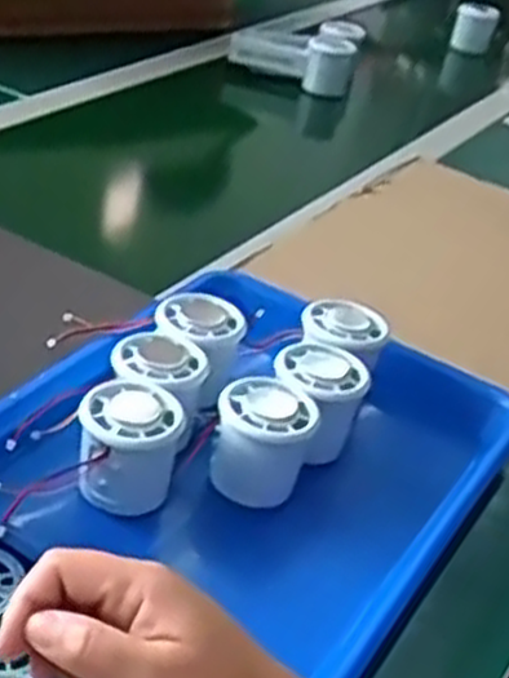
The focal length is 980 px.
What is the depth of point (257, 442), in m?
0.532
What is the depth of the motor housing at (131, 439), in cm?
53.8
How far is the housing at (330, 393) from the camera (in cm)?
59.4
